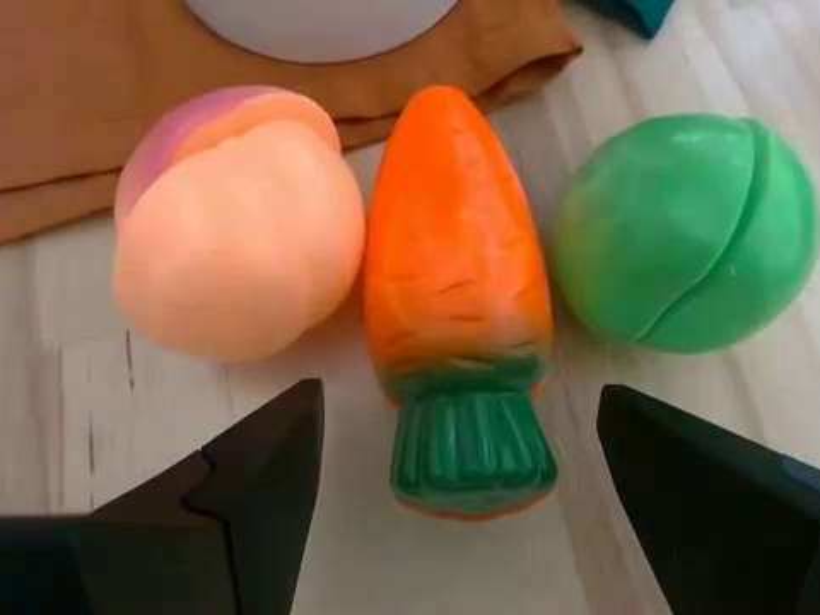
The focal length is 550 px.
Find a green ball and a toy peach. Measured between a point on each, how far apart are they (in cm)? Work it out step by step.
Green ball: pixel (687, 229), depth: about 9.7 cm
Toy peach: pixel (240, 202), depth: about 9.5 cm
Difference across the image: about 7.8 cm
Depth difference = 9.7 - 9.5 = 0.2 cm
Total distance = sqrt(difference across the image^2 + depth difference^2) = sqrt(7.8^2 + 0.2^2) = 7.8 cm
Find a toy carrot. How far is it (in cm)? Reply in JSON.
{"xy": [455, 287], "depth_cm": 10.0}
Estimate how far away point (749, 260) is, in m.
0.10
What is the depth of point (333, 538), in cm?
12.1
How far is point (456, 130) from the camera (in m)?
0.12
